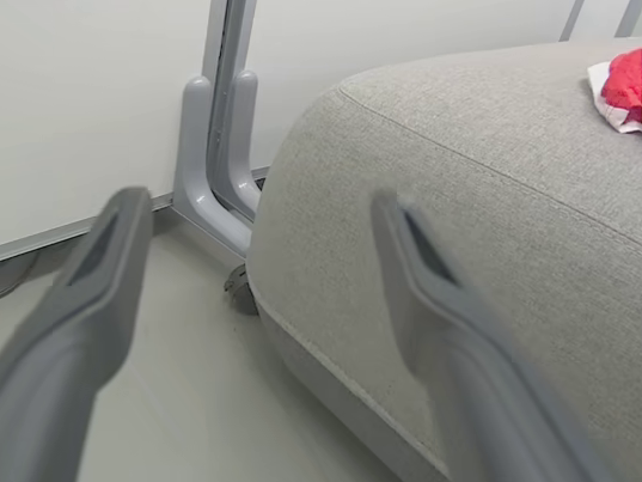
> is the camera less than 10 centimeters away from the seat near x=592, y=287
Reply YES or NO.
NO
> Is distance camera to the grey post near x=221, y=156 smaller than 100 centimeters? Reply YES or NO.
YES
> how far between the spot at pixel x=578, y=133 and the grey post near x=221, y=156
49 centimeters
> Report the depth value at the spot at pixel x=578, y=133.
41 centimeters
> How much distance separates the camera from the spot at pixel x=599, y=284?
35 centimeters
